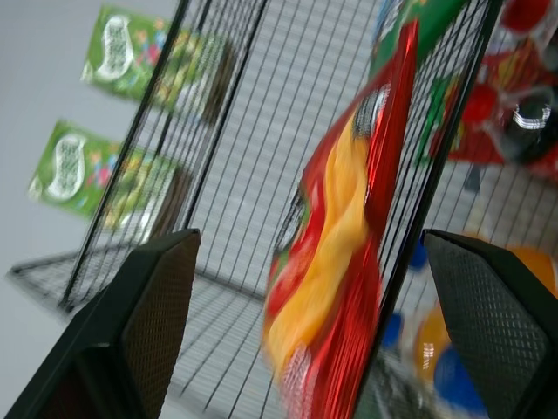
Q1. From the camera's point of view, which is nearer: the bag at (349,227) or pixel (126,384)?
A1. pixel (126,384)

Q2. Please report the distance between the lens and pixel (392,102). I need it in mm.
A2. 99

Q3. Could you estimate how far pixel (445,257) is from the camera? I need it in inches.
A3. 4

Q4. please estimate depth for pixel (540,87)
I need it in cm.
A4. 22

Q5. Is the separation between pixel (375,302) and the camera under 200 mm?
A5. Yes.

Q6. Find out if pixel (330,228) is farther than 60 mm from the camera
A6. Yes.

